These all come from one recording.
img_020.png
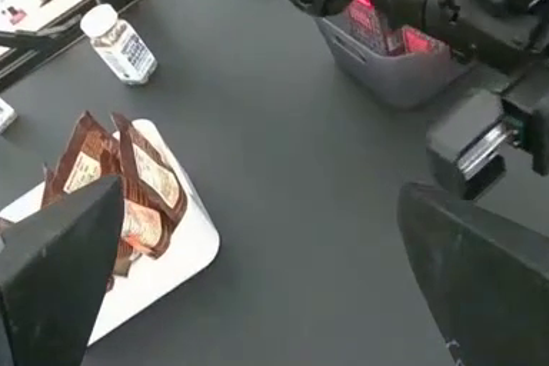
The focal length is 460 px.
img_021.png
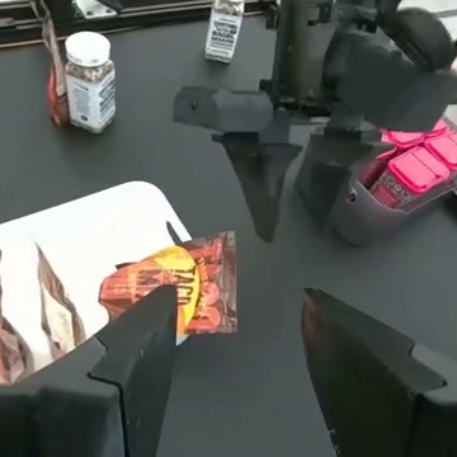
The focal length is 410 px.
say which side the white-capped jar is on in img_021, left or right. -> Left
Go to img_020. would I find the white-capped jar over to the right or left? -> Left
